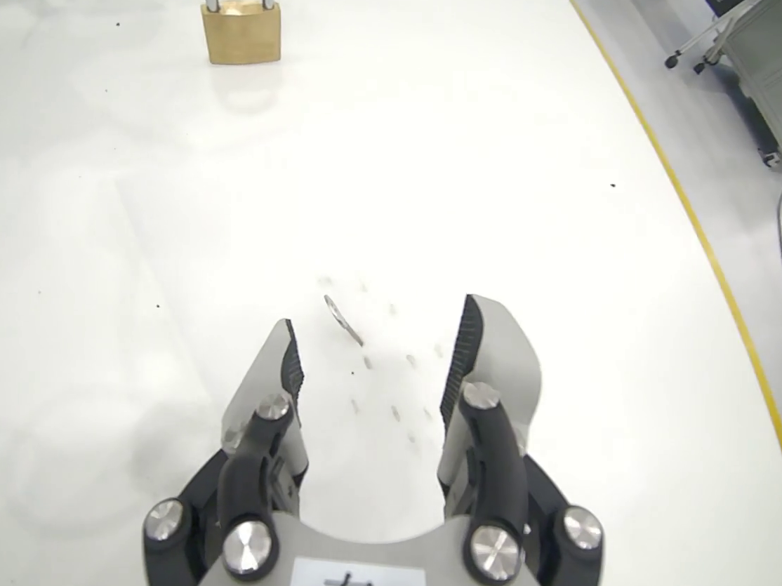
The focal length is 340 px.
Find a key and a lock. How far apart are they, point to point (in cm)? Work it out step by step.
Key: pixel (344, 323), depth ≈ 17.6 cm
Lock: pixel (242, 31), depth ≈ 19.2 cm
Gap across the image ≈ 18.3 cm
Depth gap = 19.2 - 17.6 = 1.6 cm
Straight-line distance = sqrt(gap across the image^2 + depth gap^2) = sqrt(18.3^2 + 1.6^2) = 18.4 cm
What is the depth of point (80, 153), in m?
0.17
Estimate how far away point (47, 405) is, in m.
0.14
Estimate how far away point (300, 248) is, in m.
0.18
